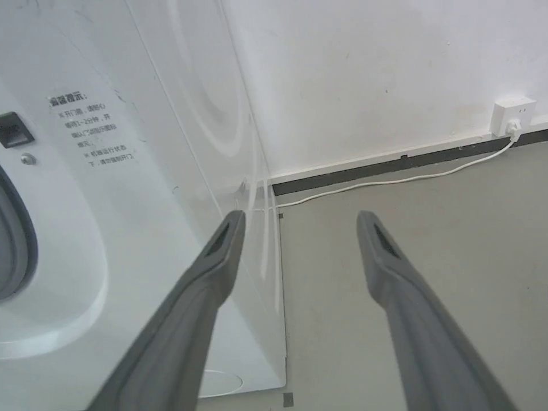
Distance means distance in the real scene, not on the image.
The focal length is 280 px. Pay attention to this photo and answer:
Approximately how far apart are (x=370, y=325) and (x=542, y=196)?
540 mm

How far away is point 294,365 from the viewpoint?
489 millimetres

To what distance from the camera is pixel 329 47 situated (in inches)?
24.61

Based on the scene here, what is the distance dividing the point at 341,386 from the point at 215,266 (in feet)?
1.556

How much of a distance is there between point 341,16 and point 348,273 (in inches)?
22.01

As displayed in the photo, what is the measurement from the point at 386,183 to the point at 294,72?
15.43 inches

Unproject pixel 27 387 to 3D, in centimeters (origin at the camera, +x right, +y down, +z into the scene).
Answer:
(-36.4, 26.8, 41.6)

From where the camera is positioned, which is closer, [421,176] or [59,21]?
[59,21]

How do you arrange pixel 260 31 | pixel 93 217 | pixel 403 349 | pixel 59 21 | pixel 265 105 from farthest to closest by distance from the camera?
pixel 265 105 → pixel 260 31 → pixel 93 217 → pixel 59 21 → pixel 403 349

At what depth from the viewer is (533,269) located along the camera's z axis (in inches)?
19.76

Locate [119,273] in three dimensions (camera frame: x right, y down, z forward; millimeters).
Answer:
(-135, 59, 252)

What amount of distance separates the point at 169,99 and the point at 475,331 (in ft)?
1.871

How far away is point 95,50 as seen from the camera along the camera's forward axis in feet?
0.481

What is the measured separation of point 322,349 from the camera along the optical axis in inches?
19.57

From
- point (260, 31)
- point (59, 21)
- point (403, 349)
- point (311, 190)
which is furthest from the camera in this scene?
point (311, 190)

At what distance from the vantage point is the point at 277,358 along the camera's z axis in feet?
1.322

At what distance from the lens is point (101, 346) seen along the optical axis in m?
0.335

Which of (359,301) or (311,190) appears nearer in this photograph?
(359,301)

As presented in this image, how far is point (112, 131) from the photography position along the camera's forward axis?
0.172 metres

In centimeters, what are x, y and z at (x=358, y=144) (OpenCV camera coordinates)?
(23.4, -17.2, 76.2)

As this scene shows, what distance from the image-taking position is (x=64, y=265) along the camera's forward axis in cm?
27.7

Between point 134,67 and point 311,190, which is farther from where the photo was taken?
point 311,190

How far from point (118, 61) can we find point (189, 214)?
4.21 inches
